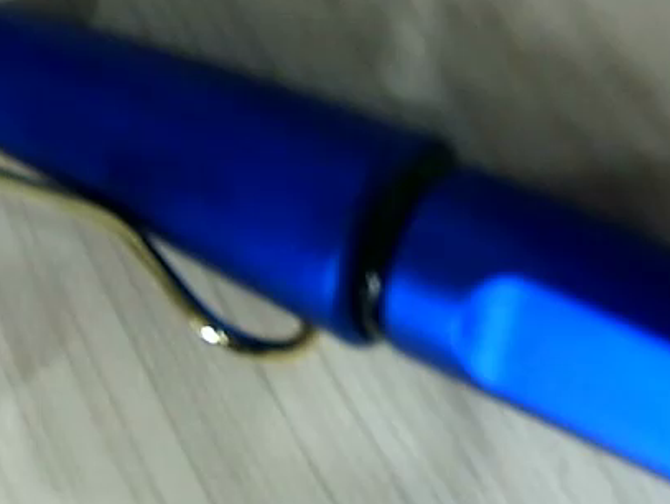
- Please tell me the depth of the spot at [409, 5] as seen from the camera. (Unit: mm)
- Around 72 mm.
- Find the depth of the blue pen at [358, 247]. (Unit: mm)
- Around 60 mm.
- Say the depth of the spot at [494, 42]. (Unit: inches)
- Around 2.7 in.
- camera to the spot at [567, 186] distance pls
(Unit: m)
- Around 0.066 m.
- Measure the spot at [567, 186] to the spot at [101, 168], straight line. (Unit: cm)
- Around 3.4 cm.
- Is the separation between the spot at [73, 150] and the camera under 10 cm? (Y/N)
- Y.
